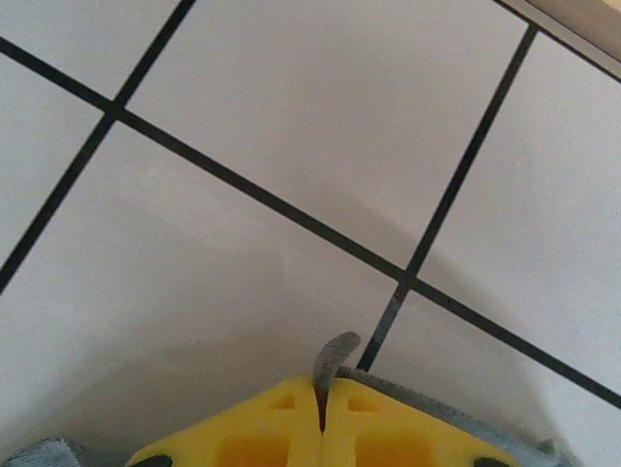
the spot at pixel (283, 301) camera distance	0.14 metres.
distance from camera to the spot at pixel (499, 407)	0.15 metres.
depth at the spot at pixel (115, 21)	0.14 metres.
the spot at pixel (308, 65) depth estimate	0.15 metres.
